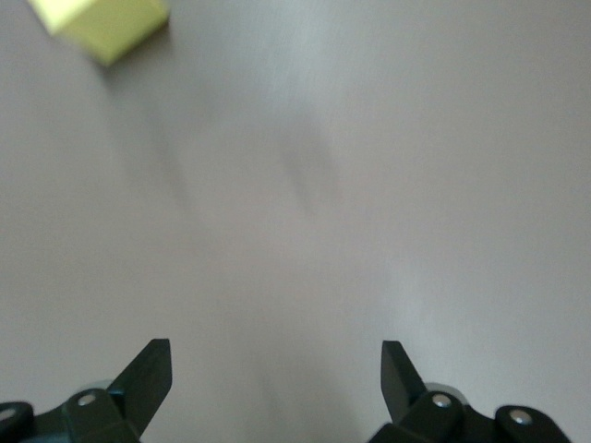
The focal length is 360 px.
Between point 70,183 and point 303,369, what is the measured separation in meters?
0.25

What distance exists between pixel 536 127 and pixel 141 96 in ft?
1.01

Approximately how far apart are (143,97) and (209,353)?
21.9 centimetres

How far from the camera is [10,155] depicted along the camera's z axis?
11.73 inches

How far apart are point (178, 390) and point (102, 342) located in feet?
0.26

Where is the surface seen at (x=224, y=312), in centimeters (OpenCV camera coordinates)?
(-6.2, 7.3, 30.0)

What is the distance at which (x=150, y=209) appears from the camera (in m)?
0.29

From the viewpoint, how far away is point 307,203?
0.29 m

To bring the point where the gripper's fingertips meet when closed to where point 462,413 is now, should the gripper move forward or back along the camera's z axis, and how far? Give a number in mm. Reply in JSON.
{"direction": "back", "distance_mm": 65}

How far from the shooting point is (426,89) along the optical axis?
271 mm

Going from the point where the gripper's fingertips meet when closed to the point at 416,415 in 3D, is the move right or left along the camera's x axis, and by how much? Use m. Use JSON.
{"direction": "right", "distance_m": 0.043}

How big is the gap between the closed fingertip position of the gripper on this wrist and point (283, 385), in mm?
158

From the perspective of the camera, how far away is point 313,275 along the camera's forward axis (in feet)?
0.96

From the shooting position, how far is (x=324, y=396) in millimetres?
303

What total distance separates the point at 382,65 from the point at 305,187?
11.0 cm

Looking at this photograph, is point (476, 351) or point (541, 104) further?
point (476, 351)

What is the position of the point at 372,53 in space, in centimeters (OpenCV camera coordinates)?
(5.6, -13.1, 27.1)

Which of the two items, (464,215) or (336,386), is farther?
(336,386)

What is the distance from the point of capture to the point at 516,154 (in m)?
0.27

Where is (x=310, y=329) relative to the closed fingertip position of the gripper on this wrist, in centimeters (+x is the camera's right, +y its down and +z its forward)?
(2.1, 2.5, 13.3)

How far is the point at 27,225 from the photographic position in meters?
0.30

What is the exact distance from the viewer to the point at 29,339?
31.5 cm

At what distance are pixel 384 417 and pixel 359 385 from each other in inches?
1.41

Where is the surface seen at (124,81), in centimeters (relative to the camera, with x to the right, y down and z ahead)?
(-14.0, -11.6, 28.6)

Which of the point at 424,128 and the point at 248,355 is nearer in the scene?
the point at 424,128
